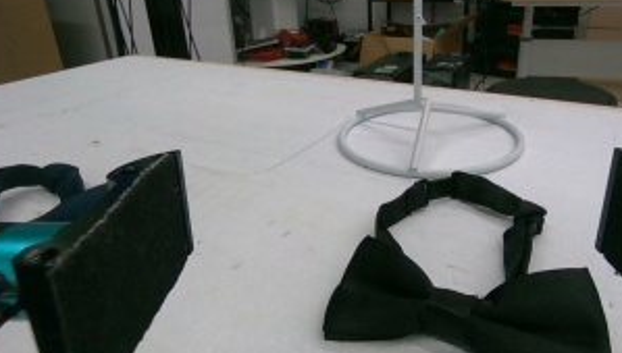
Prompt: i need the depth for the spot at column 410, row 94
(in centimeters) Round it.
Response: Along the camera's viewing axis, the spot at column 410, row 94 is 44 centimeters out.

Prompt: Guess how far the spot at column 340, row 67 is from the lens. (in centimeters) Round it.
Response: The estimated depth of the spot at column 340, row 67 from the camera is 315 centimeters.

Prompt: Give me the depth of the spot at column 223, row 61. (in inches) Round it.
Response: The distance between the lens and the spot at column 223, row 61 is 108 inches.

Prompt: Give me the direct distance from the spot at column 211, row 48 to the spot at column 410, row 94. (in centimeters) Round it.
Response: The spot at column 211, row 48 and the spot at column 410, row 94 sit about 240 centimeters from each other.

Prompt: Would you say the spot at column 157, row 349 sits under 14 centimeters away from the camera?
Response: nope

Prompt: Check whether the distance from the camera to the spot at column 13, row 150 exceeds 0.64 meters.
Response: nope

